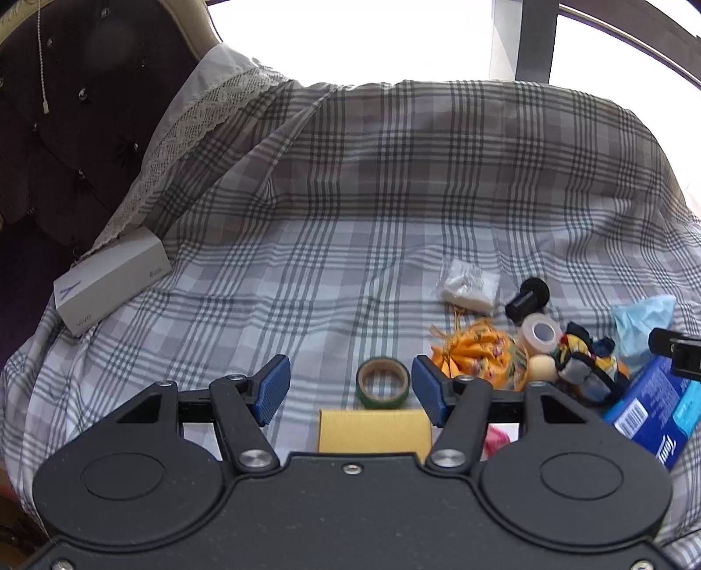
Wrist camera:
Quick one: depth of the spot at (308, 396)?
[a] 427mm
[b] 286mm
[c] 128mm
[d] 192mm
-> b
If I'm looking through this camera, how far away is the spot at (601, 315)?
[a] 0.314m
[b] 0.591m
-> a
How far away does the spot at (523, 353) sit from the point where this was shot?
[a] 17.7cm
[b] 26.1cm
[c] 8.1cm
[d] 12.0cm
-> b
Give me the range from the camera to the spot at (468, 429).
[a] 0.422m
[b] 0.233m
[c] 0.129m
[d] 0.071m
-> d
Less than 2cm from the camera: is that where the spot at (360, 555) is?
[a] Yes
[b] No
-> b
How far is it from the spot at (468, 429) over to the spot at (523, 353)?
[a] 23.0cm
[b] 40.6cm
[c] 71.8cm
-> a
